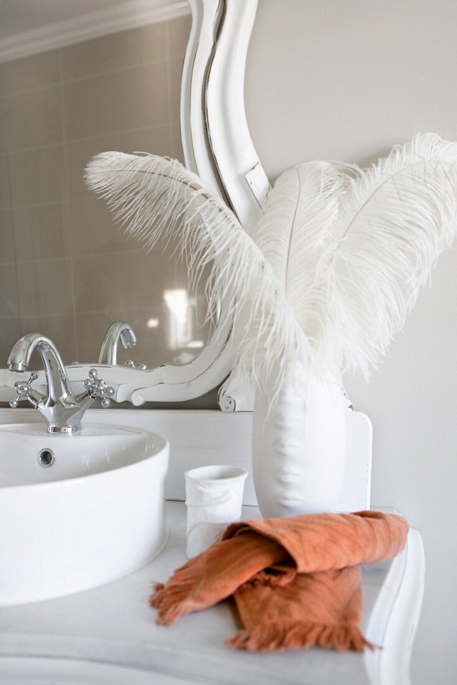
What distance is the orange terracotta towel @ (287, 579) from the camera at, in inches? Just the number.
32.0
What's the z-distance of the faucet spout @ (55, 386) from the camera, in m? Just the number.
1.176
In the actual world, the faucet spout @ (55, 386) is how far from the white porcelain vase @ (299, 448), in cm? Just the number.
39.8
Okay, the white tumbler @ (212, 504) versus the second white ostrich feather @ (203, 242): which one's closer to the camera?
white tumbler
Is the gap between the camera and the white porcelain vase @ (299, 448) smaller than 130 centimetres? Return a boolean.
true
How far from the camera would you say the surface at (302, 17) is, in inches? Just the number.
46.3
